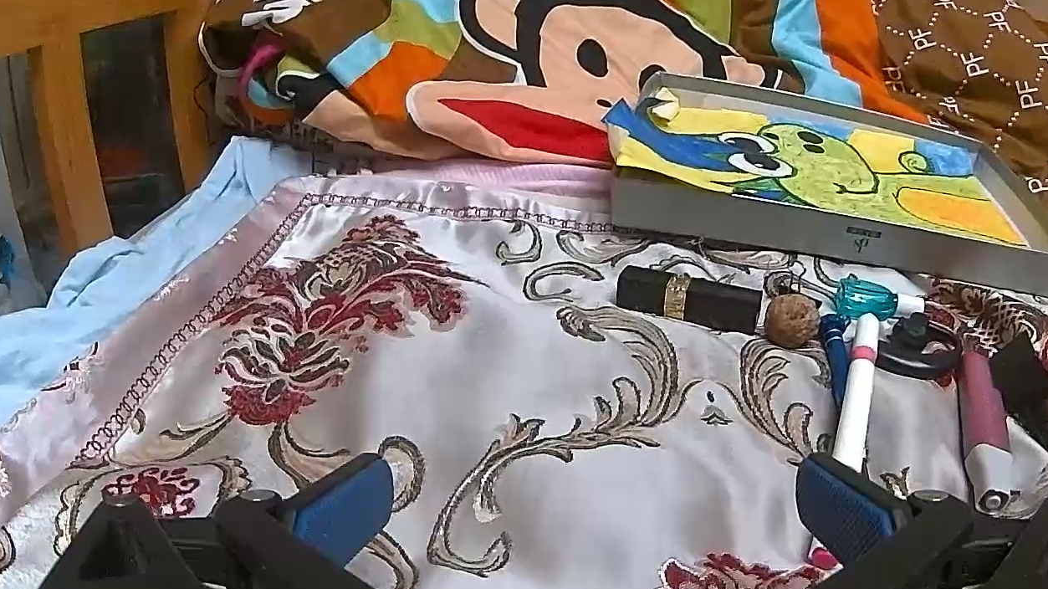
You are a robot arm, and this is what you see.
Of the walnut and the grey tray, nearest the camera position is the walnut.
The distance from the camera to the striped monkey-print pillow is 0.590 m.
Side to side, the width of the walnut is about 0.029 m.
Between the black lipstick case and the mauve tube, the more distant from the lens is the black lipstick case.
